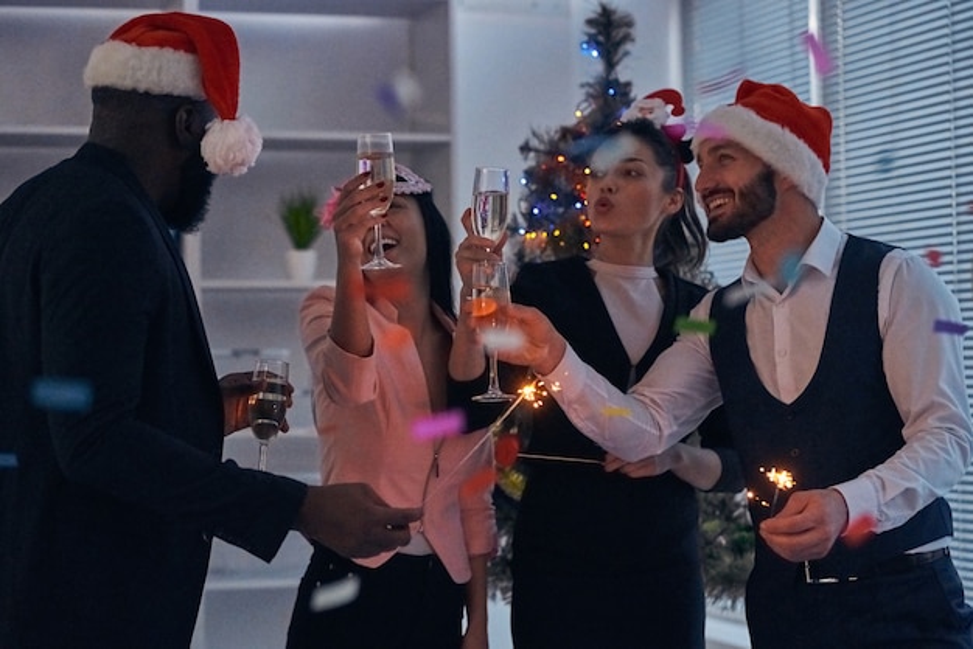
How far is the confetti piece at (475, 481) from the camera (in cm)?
275.6
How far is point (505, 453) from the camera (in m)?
3.99
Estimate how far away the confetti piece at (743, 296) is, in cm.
266.6
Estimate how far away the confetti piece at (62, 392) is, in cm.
191.1
